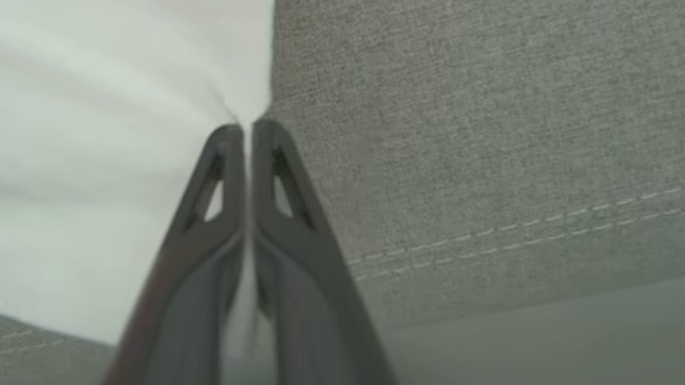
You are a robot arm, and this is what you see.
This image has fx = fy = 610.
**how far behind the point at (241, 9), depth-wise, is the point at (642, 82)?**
3.8 cm

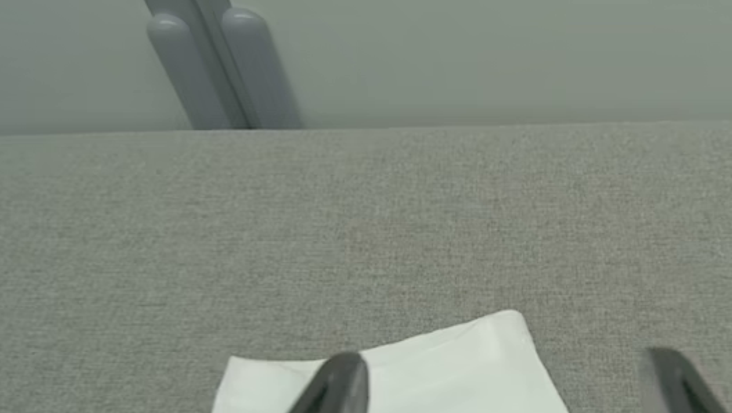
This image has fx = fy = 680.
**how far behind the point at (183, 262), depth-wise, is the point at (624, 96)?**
36.6 cm

